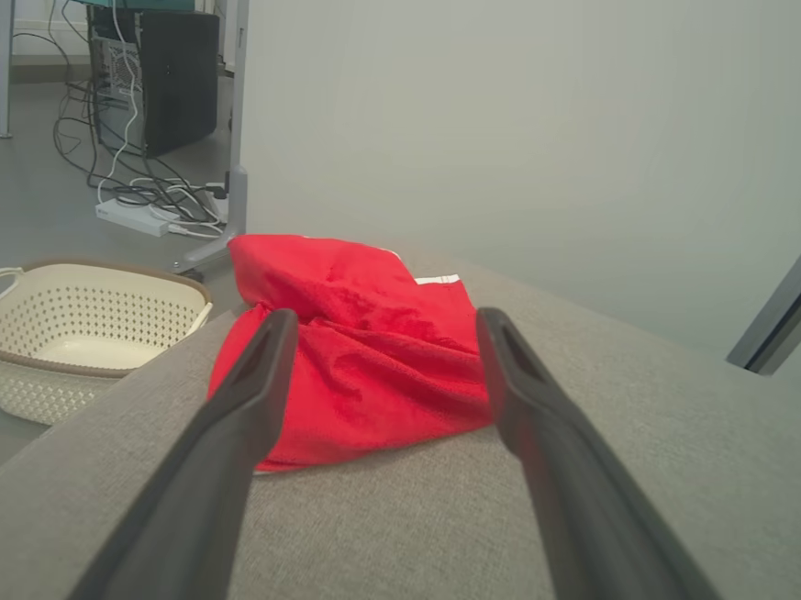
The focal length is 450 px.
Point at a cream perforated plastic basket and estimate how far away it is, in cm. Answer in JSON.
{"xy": [87, 316], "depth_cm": 72.9}
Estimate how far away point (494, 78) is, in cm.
63.6
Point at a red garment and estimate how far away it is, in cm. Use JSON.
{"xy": [385, 383], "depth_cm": 25.8}
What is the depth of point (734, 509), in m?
0.25
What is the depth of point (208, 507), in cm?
6.2
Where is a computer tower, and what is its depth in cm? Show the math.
Location: (161, 55)
Endpoints: (150, 156), (153, 10)
Size in pixels = √((153 - 150)² + (156 - 10)²) = 146 px
Actual size ≈ 37.9 cm
Distance = focal length × actual size / size in pixels = 450 × 37.9 / 146 = 116.8 cm
